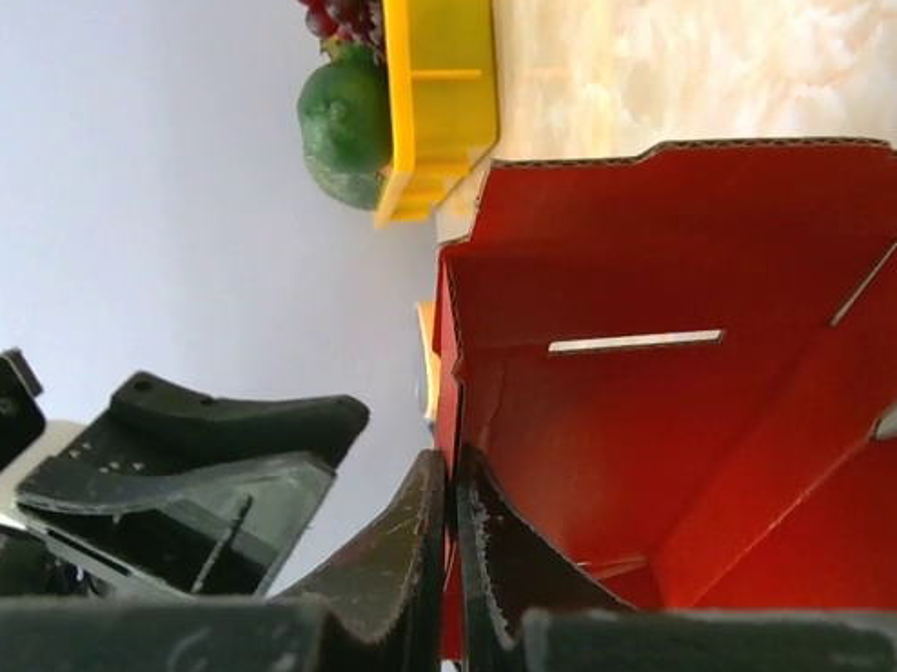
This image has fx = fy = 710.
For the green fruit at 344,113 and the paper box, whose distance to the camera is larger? the green fruit
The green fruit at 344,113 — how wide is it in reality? ~5.3 centimeters
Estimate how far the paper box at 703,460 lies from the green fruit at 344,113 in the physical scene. ~29.8 centimeters
